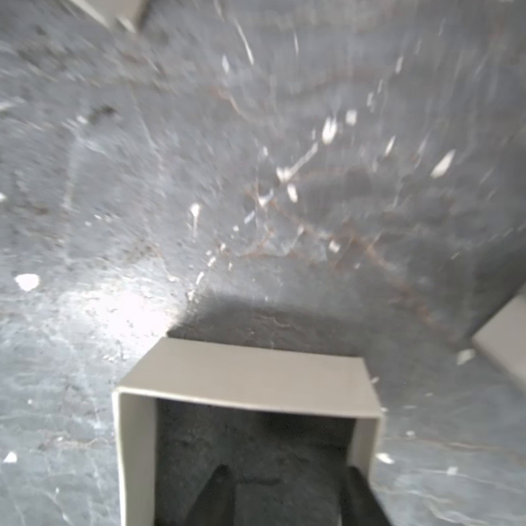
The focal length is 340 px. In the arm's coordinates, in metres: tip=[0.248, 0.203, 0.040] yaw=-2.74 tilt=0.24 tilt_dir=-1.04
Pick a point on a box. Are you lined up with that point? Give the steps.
Box: at (196, 372)
Where the gripper would land: (309, 414)
Offset right in the image ≈ -0.034 m
Offset up in the image ≈ 0.025 m
Image right, in the arm's axes = (cos(yaw), sin(yaw)) = (cos(-2.74), sin(-2.74)) = (-0.920, -0.391)
Image up, in the arm's axes = (-sin(yaw), cos(yaw)) = (0.391, -0.920)
Move = offset right × image right + offset up × image up = -0.034 × (-0.920, -0.391) + 0.025 × (0.391, -0.920) = (0.041, -0.010) m
Target = tip + move = (0.248, 0.203) + (0.041, -0.010) = (0.289, 0.193) m
Length of the move = √(0.041² + (-0.010)²) = 0.042 m
Lined up (within 0.02 m)? 0.042 ≥ 0.02, so no
